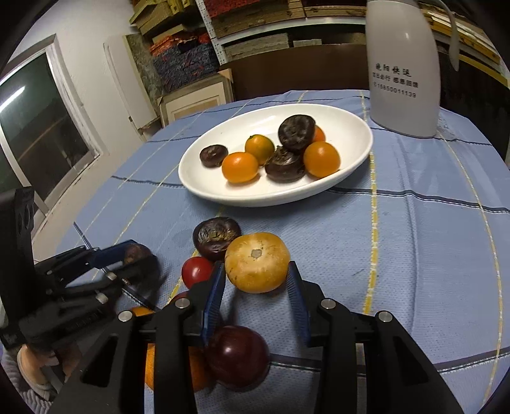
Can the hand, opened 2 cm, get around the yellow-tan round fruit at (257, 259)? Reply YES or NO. NO
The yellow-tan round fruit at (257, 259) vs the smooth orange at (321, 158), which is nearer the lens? the yellow-tan round fruit
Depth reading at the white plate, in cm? 23.2 cm
